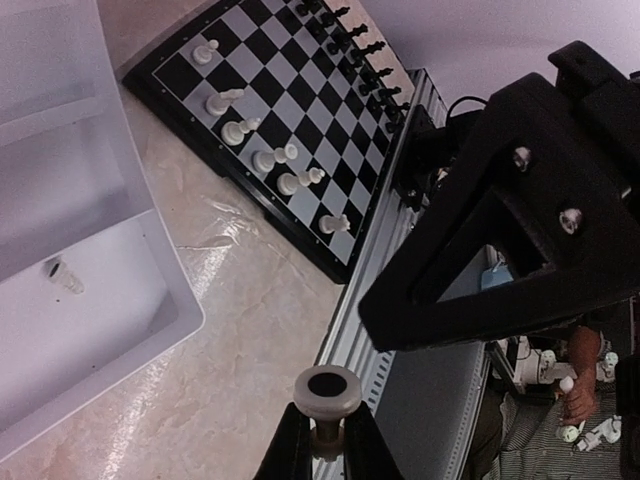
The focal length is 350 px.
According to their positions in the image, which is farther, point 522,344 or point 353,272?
point 522,344

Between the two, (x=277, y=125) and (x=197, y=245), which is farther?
(x=277, y=125)

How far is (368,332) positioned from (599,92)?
0.10 metres

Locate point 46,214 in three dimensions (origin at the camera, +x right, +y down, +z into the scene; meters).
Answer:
(-0.171, -0.016, 0.174)

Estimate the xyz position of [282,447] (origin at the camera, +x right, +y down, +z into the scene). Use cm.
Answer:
(-0.9, 4.6, 6.9)

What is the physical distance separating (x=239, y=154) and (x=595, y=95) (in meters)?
0.25

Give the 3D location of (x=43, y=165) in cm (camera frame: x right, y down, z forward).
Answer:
(-17.6, -4.8, 17.2)

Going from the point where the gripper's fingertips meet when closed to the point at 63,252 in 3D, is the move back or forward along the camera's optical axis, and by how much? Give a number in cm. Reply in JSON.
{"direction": "forward", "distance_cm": 8.4}

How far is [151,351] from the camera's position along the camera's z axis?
0.20 m

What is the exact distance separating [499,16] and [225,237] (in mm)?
564

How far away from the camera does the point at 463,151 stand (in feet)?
0.33

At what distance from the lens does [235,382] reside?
27.0 centimetres

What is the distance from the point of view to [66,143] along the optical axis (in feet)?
0.60

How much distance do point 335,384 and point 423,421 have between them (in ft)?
1.68

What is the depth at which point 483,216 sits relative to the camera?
10.5 centimetres

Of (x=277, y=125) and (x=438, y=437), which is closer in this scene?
(x=277, y=125)

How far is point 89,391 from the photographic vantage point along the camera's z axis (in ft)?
0.54

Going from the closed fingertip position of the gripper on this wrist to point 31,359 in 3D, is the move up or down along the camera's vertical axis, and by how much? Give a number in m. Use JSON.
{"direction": "down", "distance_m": 0.022}

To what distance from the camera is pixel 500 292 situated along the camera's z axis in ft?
0.28

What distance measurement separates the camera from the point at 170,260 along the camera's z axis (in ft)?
0.69

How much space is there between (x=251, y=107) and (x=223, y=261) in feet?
0.43

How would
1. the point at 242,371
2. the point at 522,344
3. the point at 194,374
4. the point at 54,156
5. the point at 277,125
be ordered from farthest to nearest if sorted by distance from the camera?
the point at 522,344, the point at 277,125, the point at 242,371, the point at 194,374, the point at 54,156

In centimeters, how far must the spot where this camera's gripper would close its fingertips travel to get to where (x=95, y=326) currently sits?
17.6

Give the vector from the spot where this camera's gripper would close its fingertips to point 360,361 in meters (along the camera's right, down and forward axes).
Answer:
(0.044, 0.089, 0.297)

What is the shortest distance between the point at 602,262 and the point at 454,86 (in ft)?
2.18

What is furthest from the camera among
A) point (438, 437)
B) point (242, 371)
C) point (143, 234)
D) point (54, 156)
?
point (438, 437)

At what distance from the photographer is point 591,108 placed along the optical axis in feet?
0.24
